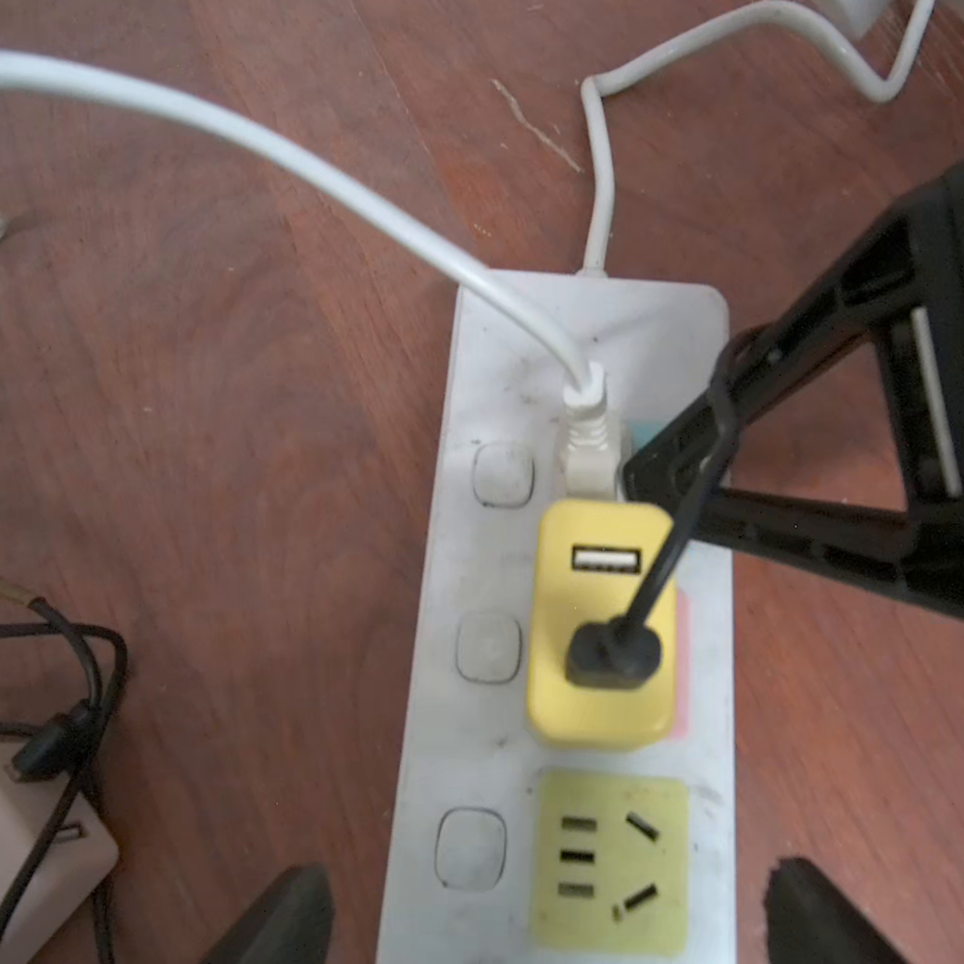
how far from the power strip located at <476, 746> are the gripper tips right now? 51 mm
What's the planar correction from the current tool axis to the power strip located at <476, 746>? Left 19 mm, down 21 mm
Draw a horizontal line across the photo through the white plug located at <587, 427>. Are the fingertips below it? Yes
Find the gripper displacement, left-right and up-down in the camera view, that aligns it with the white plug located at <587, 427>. Right 7 mm, up 39 mm
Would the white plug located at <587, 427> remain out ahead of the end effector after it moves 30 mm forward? Yes
